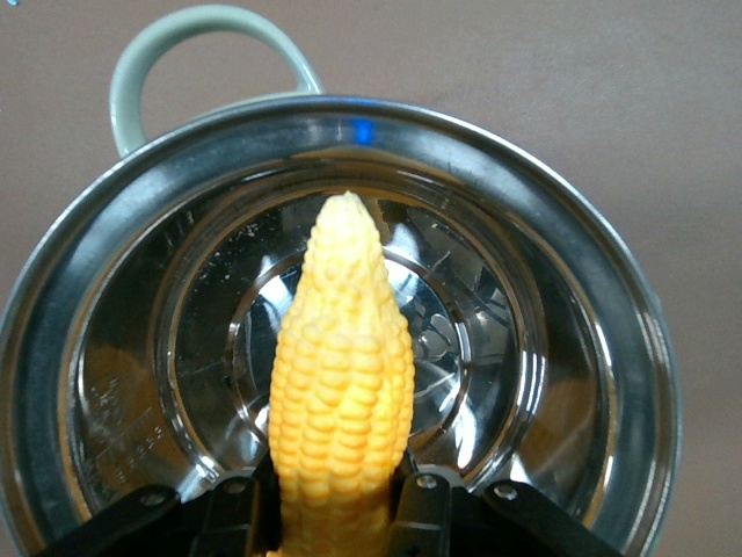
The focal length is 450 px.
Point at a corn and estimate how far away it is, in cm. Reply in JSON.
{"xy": [343, 370], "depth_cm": 11.3}
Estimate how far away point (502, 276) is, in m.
0.200
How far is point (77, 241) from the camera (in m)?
0.138
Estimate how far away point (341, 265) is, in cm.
11.9
